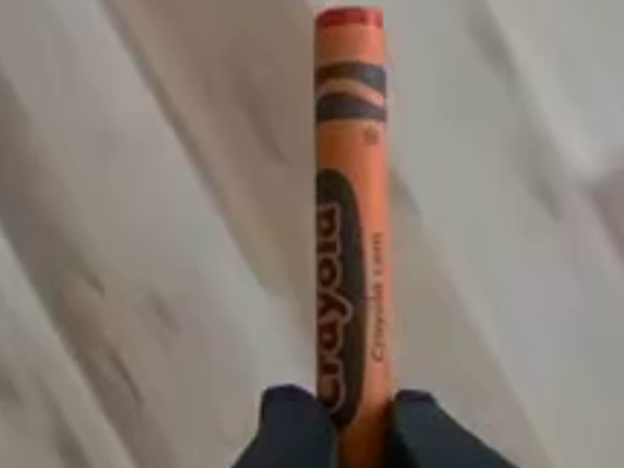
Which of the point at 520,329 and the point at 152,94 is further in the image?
the point at 520,329

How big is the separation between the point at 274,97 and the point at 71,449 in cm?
9.2

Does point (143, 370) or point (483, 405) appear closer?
point (143, 370)

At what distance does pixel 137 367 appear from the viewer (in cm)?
20.6

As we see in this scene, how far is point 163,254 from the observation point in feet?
0.689

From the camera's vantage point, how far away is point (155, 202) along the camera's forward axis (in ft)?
0.691

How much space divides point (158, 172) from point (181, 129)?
0.011 metres

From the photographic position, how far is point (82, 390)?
0.201m

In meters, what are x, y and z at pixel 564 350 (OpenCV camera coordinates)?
(0.064, 0.030, 0.238)

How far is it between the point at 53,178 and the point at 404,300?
8.6 cm

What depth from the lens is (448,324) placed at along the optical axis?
0.751 ft

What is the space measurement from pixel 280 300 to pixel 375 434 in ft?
0.404

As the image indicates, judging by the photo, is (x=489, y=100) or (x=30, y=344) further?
(x=489, y=100)

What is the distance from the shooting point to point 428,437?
90 mm

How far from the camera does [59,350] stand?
201 mm

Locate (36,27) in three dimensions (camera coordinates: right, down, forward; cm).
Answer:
(-6.1, -4.5, 20.7)

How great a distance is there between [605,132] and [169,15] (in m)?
0.116

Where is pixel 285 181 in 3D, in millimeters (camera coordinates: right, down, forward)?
(-6, -12, 220)

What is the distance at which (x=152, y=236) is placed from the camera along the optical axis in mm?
210

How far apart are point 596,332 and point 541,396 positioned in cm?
2.3

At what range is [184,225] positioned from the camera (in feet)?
0.696
